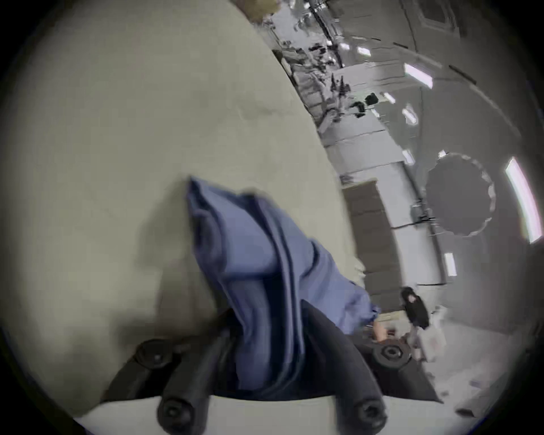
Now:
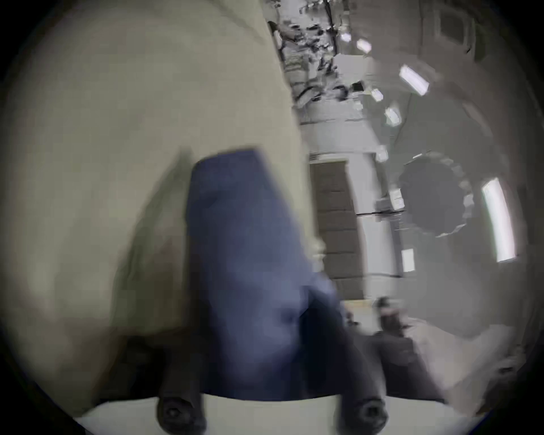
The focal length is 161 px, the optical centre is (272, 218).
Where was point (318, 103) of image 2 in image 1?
[339, 124]
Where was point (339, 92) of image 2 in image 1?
[356, 109]
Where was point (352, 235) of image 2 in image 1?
[388, 251]
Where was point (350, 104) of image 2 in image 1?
[368, 116]
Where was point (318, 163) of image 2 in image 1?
[351, 187]
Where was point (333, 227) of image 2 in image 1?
[371, 246]
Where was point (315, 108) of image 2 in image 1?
[337, 129]
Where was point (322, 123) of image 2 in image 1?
[346, 142]
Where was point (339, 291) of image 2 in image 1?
[377, 305]
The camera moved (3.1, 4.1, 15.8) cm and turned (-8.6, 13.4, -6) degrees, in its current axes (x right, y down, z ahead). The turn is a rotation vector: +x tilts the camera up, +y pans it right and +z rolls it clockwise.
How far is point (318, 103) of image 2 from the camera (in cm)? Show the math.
In image 1: (339, 124)
Lens distortion: too large to triangulate
Depth by eye ≈ 317.2 cm
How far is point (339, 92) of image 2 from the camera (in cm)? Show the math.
In image 1: (356, 109)
Lens distortion: too large to triangulate
Depth by eye ≈ 171.8 cm
